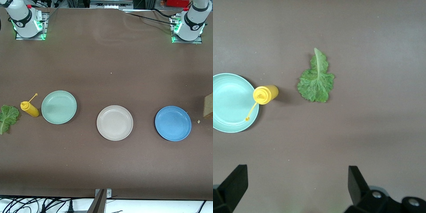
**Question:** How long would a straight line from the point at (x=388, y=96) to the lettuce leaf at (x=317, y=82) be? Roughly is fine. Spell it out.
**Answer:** twenty-six centimetres

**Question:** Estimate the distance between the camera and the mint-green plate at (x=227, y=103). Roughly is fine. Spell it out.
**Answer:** fifty-seven centimetres

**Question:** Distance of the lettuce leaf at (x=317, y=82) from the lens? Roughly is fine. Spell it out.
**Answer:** fifty-seven centimetres

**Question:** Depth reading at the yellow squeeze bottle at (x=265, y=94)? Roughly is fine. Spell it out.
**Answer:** forty-three centimetres

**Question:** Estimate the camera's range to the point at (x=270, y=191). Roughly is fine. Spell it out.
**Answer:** sixty-four centimetres

